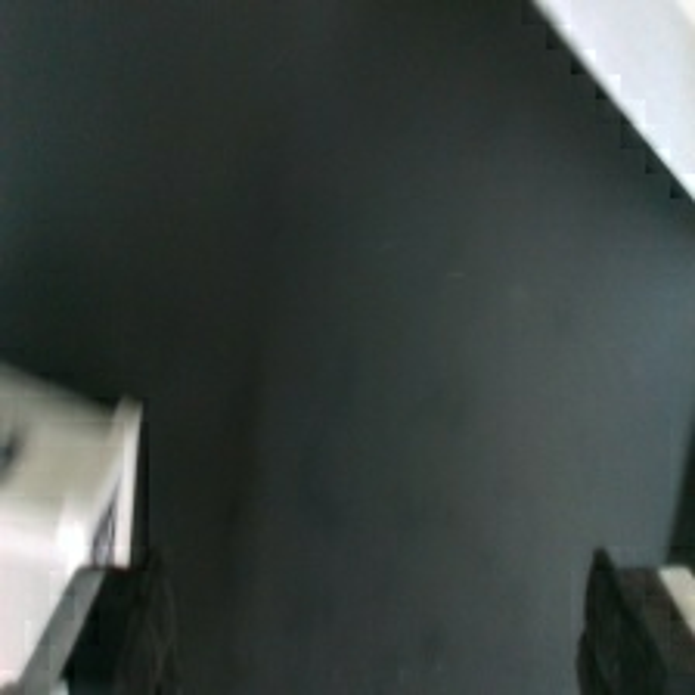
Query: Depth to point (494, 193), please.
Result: Close to 0.186 metres.
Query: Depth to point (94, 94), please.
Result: Close to 0.174 metres.
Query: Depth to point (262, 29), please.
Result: Close to 0.174 metres.
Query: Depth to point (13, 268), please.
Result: Close to 0.181 metres.
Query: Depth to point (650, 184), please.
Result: Close to 0.187 metres.
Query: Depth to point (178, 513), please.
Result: Close to 0.197 metres.
